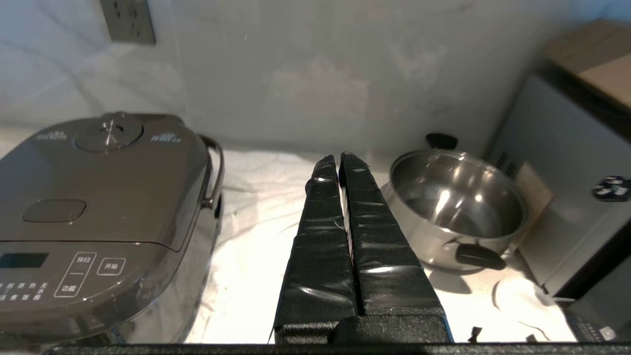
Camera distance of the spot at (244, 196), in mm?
It's roughly 643 mm from the lens.

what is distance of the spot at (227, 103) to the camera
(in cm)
About 71.6 cm.

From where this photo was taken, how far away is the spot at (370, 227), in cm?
Somewhere near 8.9 cm.

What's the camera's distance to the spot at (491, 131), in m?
0.707 m from the camera.

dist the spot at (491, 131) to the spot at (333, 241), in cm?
I get 74.4 cm.

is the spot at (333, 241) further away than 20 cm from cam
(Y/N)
N

